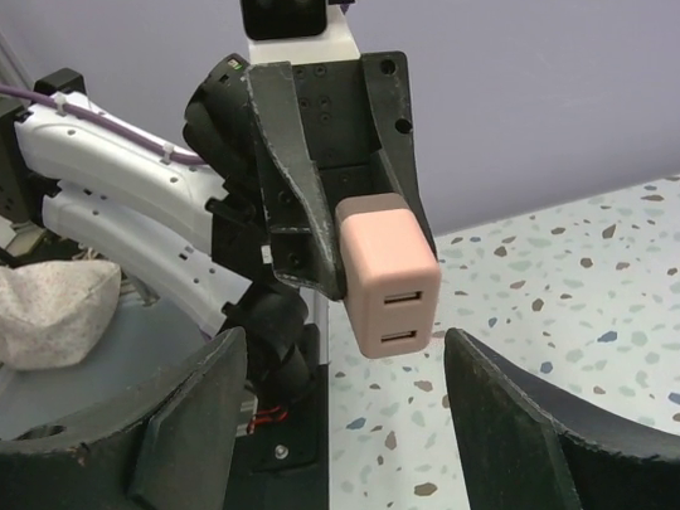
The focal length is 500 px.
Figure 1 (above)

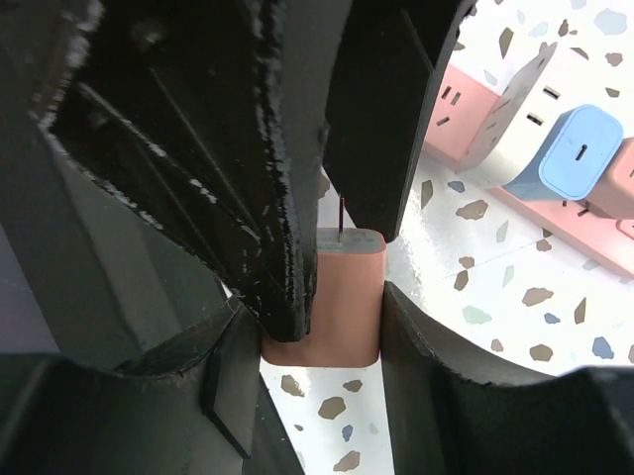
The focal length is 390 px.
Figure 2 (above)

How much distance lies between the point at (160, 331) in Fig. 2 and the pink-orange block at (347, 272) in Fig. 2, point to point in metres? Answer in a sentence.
The straight-line distance between the point at (160, 331) in Fig. 2 and the pink-orange block at (347, 272) in Fig. 2 is 0.176 meters.

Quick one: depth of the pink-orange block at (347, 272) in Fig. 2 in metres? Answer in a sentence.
Along the camera's viewing axis, the pink-orange block at (347, 272) in Fig. 2 is 0.120 meters out.

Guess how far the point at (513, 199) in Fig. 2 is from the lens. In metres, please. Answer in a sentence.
Along the camera's viewing axis, the point at (513, 199) in Fig. 2 is 0.229 meters out.

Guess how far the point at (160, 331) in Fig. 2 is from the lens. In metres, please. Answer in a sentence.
Looking through the camera, the point at (160, 331) in Fig. 2 is about 0.248 meters away.

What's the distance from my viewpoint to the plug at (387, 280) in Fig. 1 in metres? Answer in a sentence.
Relative to the camera, the plug at (387, 280) in Fig. 1 sits at a depth of 0.148 meters.

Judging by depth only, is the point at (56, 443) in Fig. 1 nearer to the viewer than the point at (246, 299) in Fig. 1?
Yes.

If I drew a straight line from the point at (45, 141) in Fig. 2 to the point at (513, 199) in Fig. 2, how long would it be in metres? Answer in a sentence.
The point at (45, 141) in Fig. 2 and the point at (513, 199) in Fig. 2 are 0.285 meters apart.

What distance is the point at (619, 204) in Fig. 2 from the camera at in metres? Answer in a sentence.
The camera depth at the point at (619, 204) in Fig. 2 is 0.190 meters.

